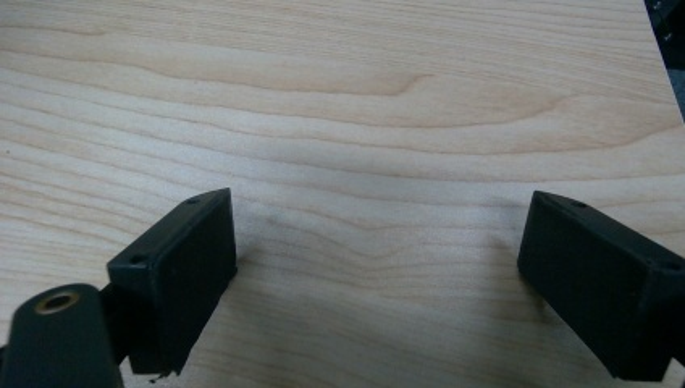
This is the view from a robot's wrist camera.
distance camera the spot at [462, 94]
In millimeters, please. about 130 millimeters
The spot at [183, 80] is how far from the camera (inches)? about 5.3 inches
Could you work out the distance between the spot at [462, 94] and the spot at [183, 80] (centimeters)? about 10.6 centimeters
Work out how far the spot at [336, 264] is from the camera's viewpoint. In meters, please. about 0.101 meters
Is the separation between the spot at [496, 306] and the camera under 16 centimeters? yes
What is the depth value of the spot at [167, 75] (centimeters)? about 13.5 centimeters
